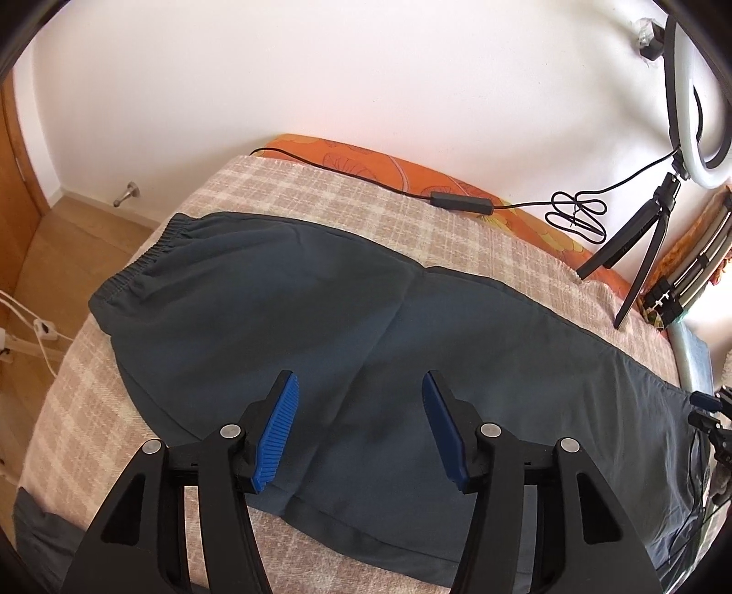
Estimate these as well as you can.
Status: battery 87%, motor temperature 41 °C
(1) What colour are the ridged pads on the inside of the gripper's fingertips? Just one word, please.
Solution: Blue
(2) From where this photo was taken, how far away is pixel (366, 159), in mm? Number only.
Solution: 324
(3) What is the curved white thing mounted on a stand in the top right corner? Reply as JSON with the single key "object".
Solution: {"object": "ring light"}
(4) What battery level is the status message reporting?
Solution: 87%
(5) What depth would a depth sensor at the camera report for the orange sheet at (366, 158), in mm? Number only.
Solution: 327
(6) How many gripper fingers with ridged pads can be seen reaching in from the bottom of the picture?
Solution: There are two gripper fingers.
(7) Along the viewing direction, how far away is the elastic waistband at (151, 256), in mm? Number only.
Solution: 171
(8) I'm trying to figure out how much farther back pixel (449, 166) is than pixel (403, 292). Any idea, in mm? Number only.
Solution: 140
